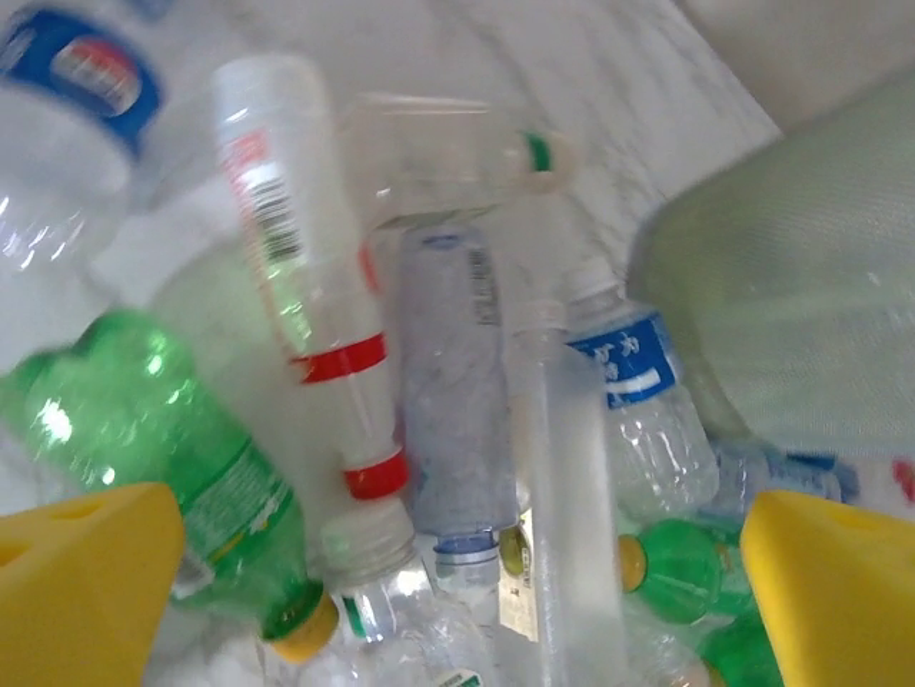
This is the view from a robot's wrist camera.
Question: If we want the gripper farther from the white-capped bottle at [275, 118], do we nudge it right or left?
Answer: Right.

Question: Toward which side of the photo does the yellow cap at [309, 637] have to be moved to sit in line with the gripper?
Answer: Right.

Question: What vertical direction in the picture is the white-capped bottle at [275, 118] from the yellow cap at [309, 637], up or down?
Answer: Up.

